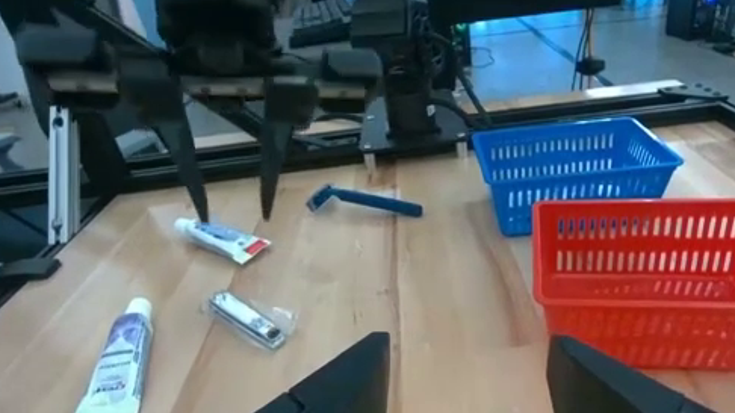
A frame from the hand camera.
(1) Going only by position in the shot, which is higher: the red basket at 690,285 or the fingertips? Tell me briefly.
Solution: In the shot, the red basket at 690,285 appears higher than the fingertips.
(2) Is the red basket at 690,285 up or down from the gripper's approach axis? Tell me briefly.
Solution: The gripper should go down.
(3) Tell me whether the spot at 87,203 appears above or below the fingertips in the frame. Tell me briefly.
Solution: In the frame, the spot at 87,203 is above the fingertips.
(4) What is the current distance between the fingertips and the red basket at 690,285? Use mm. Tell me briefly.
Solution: 281 mm in a straight line.
